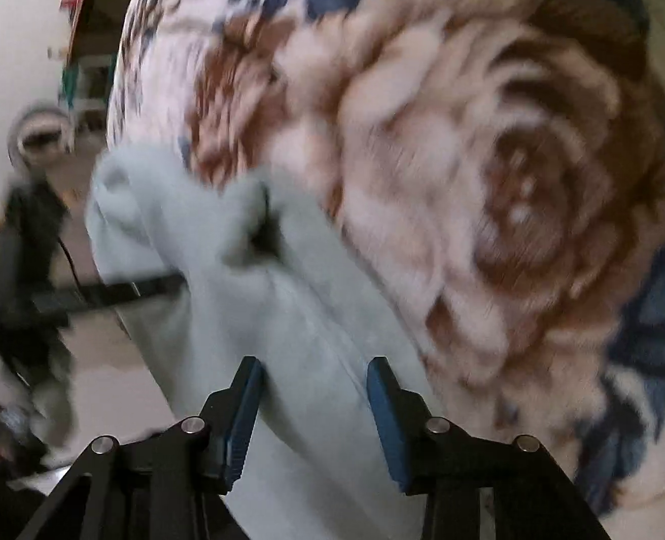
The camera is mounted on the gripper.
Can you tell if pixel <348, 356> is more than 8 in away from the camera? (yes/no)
no

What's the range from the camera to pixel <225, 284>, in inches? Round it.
roughly 5 in

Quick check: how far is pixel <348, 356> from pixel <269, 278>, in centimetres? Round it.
roughly 5 cm

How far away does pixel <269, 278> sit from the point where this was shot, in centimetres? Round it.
roughly 13 cm

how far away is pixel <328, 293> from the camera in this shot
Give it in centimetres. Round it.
roughly 12 cm

